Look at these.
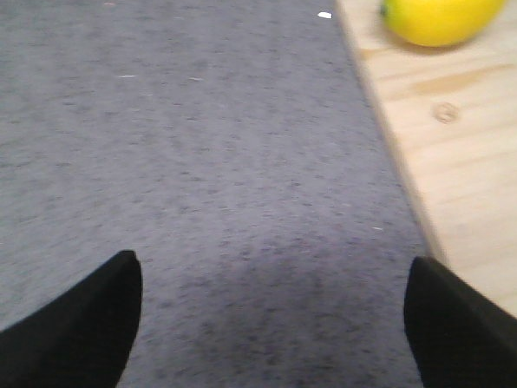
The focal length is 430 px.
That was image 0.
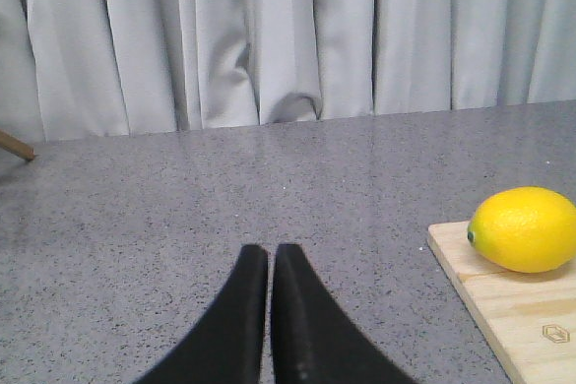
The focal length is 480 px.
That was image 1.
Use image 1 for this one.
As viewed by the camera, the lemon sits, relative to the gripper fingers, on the right.
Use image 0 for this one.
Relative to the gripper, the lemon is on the right.
